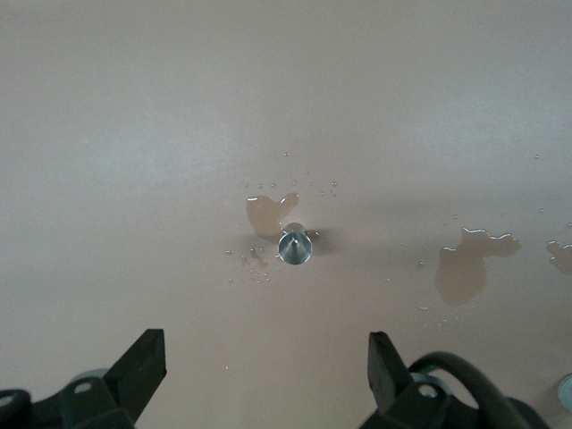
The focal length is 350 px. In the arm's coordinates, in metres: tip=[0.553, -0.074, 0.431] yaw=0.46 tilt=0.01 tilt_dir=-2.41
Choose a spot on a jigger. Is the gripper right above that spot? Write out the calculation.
Jigger: pixel (294, 248)
Spot straight below the gripper: (285, 240)
Gap right in the image ≈ 0.013 m
Gap up in the image ≈ -0.011 m
Image right, in the arm's axes = (cos(yaw), sin(yaw)) = (cos(0.46), sin(0.46)) = (0.896, 0.444)
Image up, in the arm's axes = (-sin(yaw), cos(yaw)) = (-0.444, 0.896)
Move = gap right × image right + gap up × image up = 0.013 × (0.896, 0.444) + (-0.011) × (-0.444, 0.896) = (0.017, -0.004) m
Target = tip + move = (0.553, -0.074) + (0.017, -0.004) = (0.570, -0.078) m
Distance to move = √(0.017² + (-0.004)²) = 0.017 m
Lined up (within 0.02 m)? 0.017 < 0.02, so yes
